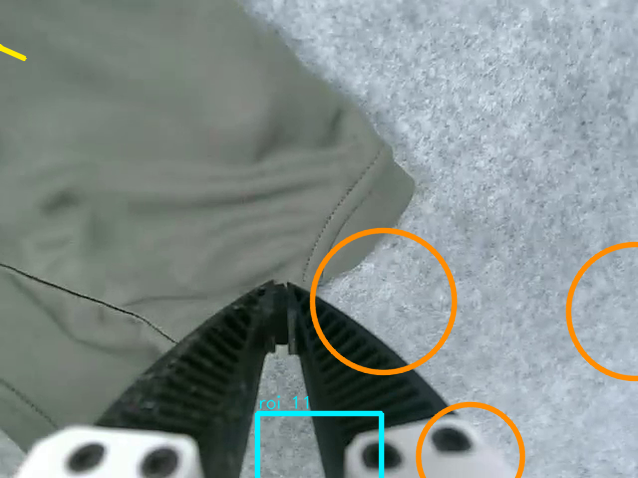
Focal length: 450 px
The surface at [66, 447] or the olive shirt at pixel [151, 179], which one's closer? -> surface at [66, 447]
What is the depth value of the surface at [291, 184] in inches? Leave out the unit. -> 7.4
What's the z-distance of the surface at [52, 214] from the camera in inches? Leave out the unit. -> 7.3
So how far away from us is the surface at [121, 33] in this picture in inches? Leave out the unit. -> 6.5
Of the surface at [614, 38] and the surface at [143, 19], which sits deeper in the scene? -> surface at [614, 38]
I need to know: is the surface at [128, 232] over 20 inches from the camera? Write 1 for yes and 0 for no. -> 0
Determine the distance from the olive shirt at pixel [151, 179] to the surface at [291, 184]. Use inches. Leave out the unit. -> 2.2
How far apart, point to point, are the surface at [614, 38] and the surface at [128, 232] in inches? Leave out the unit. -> 8.8
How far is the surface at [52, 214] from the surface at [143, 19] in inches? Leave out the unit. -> 3.3
